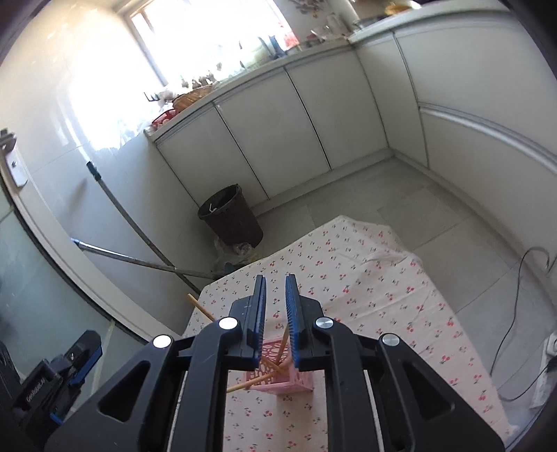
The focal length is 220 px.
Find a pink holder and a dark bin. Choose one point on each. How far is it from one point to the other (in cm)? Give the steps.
Pink holder: pixel (296, 382), depth ≈ 23.5 cm
Dark bin: pixel (227, 212), depth ≈ 96.3 cm
Gap across the image ≈ 37.7 cm
Depth gap = 96.3 - 23.5 = 72.8 cm
Distance = √(gap across the image² + depth gap²) = √(37.7² + 72.8²) = 82.0 cm
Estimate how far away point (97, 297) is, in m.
0.347
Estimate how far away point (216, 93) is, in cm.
88.1
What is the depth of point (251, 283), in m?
0.532
